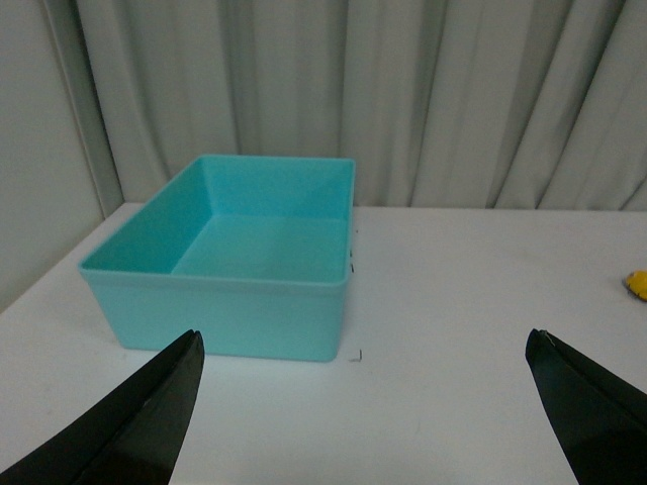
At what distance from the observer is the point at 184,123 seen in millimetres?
604

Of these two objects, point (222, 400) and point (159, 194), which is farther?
point (159, 194)

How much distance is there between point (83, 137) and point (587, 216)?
84.1 centimetres

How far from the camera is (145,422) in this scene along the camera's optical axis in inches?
2.89

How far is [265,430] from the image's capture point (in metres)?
0.35

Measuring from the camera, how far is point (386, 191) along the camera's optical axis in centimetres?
65.7

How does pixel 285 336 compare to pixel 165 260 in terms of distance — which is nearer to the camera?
pixel 285 336

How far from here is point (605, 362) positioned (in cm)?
43.7

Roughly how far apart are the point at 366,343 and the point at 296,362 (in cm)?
8.1

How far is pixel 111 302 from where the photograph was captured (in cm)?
37.6

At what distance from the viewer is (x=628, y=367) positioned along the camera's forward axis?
0.43m

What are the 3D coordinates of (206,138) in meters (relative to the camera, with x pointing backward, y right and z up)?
(-0.609, -0.176, 0.166)

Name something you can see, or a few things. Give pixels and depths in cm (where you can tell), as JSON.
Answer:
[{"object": "toy", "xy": [637, 286], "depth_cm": 52.4}, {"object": "teal bin", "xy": [227, 265]}]

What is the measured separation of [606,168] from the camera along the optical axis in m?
0.61

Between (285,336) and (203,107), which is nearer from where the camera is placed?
(285,336)

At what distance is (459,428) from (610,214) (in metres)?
0.58

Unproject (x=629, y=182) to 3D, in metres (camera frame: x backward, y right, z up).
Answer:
(-0.622, 0.477, 0.103)

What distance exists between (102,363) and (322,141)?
1.360 feet
